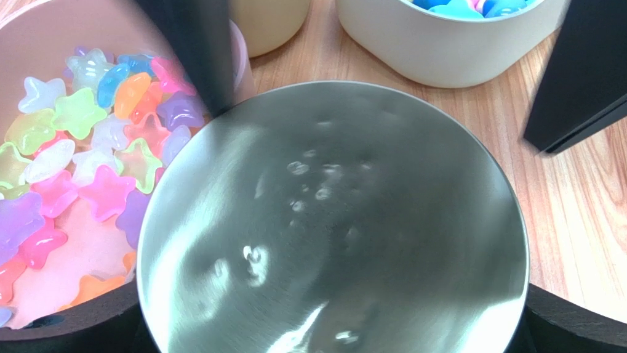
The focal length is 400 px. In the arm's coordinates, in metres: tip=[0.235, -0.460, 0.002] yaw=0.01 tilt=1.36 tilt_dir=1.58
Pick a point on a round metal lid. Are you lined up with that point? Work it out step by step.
Round metal lid: pixel (335, 254)
Spot straight below the gripper: (333, 252)
Gap right in the image ≈ 0.003 m
Gap up in the image ≈ -0.024 m
Image right, in the arm's axes = (cos(yaw), sin(yaw)) = (cos(0.01), sin(0.01)) = (1.000, 0.010)
Image up, in the arm's axes = (-sin(yaw), cos(yaw)) = (-0.010, 1.000)
Move = gap right × image right + gap up × image up = 0.003 × (1.000, 0.010) + (-0.024) × (-0.010, 1.000) = (0.003, -0.024) m
New position = tip + move = (0.235, -0.460) + (0.003, -0.024) = (0.238, -0.484) m
Distance to move = √(0.003² + (-0.024)²) = 0.024 m
Lined up (within 0.02 m)? 0.024 ≥ 0.02, so no
